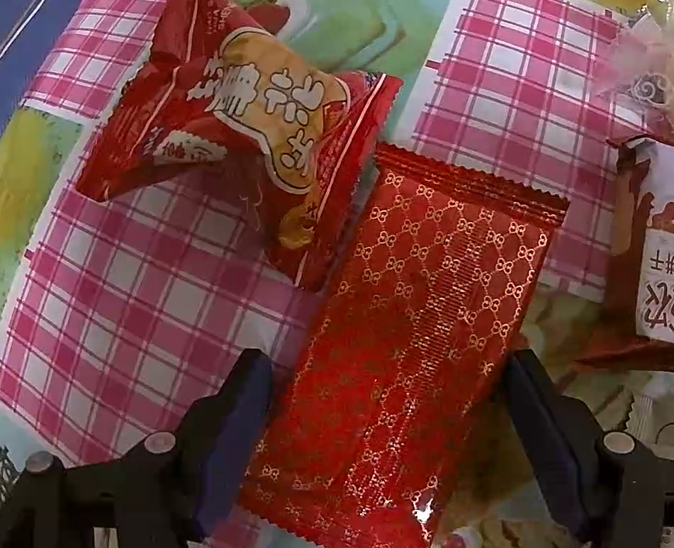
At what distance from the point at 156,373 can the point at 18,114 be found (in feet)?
0.49

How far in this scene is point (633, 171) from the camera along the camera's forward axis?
0.11 metres

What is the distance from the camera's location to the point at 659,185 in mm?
98

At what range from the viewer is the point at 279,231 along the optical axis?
11.7cm

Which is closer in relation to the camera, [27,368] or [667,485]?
[667,485]

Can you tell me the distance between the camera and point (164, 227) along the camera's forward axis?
5.45 inches

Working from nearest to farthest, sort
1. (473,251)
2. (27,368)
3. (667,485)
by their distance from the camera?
(667,485)
(473,251)
(27,368)

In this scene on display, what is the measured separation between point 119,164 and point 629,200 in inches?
5.67

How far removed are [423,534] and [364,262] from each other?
0.08 meters

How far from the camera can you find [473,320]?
0.11m

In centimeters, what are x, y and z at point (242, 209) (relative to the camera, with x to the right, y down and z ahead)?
(-3.0, -2.0, 13.7)

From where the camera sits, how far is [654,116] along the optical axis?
0.12m

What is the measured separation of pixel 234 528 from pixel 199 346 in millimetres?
59

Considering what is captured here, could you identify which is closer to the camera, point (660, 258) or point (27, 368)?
point (660, 258)

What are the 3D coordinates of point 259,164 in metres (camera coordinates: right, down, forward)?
(-0.018, -0.024, 0.094)

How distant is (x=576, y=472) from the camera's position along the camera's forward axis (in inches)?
2.59

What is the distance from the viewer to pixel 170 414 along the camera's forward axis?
0.13 meters
